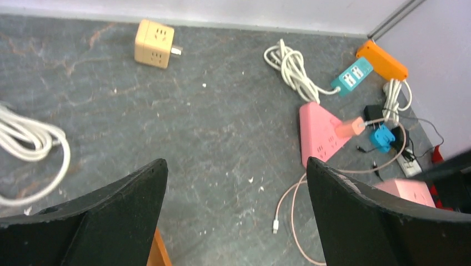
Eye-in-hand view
What are the coordinates, in inches, of the pink adapter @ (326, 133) in a camera-centered frame with axes x right, y down, z forward?
Answer: 7.0, 0.0, 19.3
